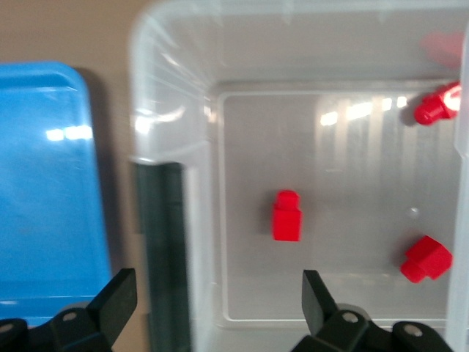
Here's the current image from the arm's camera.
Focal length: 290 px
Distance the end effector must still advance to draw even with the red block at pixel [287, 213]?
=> about 166 millimetres
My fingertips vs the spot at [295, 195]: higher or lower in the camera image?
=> lower
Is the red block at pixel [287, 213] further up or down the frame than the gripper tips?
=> up
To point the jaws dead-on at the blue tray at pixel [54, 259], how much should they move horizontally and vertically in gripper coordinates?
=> 243 millimetres to the left and 69 millimetres down
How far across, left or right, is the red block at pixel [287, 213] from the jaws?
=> 69 millimetres to the right
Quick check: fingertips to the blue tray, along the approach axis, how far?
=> about 220 millimetres
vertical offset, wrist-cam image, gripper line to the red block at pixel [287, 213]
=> 9 millimetres up
